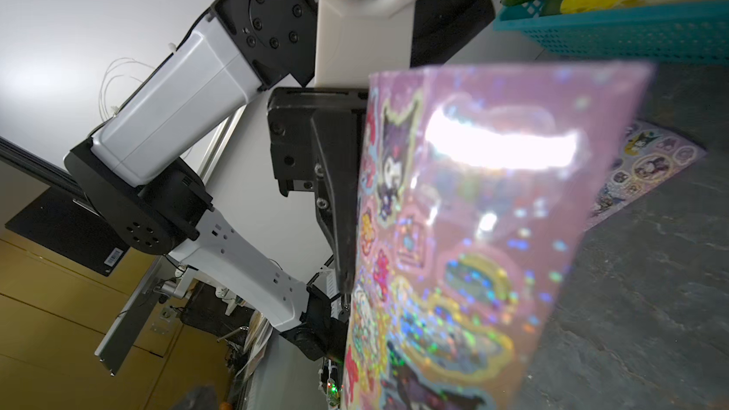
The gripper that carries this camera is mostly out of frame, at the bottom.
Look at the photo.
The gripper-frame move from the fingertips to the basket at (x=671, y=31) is 12.0 inches to the right, 4.8 inches up and 9.9 inches forward.
